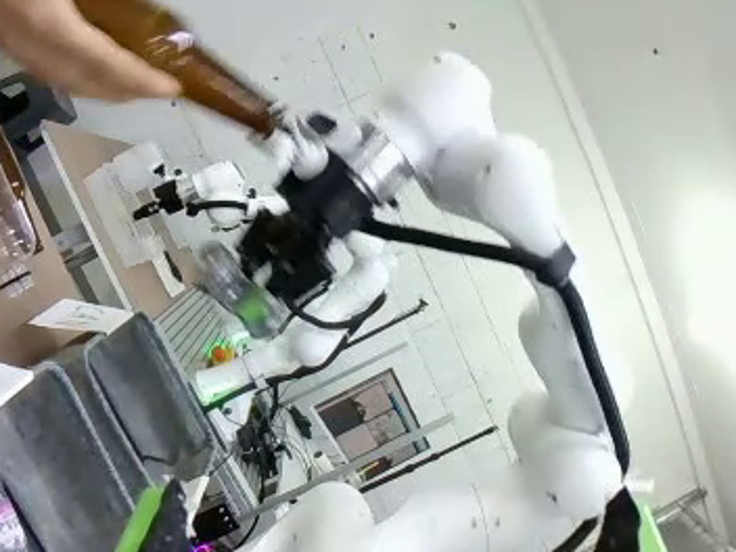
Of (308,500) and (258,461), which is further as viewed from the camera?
(258,461)

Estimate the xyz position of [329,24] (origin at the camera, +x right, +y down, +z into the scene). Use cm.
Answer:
(-19.5, -133.0, 385.0)

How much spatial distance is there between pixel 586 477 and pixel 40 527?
612 millimetres

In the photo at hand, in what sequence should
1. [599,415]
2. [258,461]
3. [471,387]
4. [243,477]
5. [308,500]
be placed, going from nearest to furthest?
[599,415]
[308,500]
[243,477]
[258,461]
[471,387]

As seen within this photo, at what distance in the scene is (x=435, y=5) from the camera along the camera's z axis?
3892 millimetres

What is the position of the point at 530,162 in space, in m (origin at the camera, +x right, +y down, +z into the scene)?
(0.163, -0.116, 0.749)

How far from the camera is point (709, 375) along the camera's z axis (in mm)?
3599

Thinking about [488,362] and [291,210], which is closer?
[291,210]

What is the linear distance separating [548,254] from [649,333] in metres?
3.589

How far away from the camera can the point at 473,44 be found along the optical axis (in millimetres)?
3923

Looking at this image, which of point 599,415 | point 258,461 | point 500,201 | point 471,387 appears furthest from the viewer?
point 471,387

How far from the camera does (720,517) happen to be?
12.737ft

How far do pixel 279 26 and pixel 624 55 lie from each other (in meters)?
1.754

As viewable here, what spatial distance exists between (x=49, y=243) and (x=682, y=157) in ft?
9.533

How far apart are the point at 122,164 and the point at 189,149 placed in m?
1.791

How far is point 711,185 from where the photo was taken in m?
3.046

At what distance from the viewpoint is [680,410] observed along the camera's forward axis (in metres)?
4.064

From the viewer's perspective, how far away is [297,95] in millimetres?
3877

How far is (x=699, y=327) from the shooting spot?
3.582 m

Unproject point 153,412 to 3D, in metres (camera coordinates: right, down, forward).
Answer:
(-0.291, 0.185, 0.992)

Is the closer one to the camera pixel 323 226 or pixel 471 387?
pixel 323 226

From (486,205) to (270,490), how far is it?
5.617 feet

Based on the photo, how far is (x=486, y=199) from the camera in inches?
29.69
